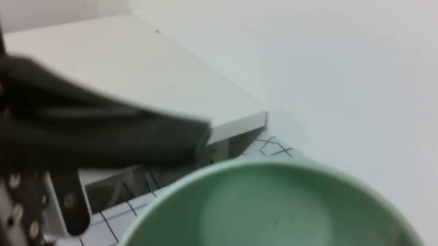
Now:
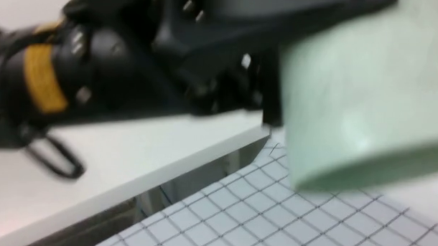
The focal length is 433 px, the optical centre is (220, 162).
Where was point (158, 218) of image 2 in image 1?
[125, 211]
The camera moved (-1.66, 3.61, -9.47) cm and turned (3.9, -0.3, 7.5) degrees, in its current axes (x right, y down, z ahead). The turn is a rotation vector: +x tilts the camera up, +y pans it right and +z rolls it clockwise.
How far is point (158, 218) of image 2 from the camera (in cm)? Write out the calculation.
In image 1: (125, 211)
Lens distortion: small
With the camera's turn undone = (125, 211) rotated by (-3.9, 0.3, -7.5) degrees = (136, 253)
Shift in y = 253 - 218 = 35 px
Pixels from centre = 253 - 162 = 91 px
Depth = (focal length * move down - pixels from centre * move ahead) / shift = (433 * 3.61 - 91 * (-9.47)) / 35 = (1563.13 - (-861.77)) / 35 = 2424.9 / 35 = 69.3 cm
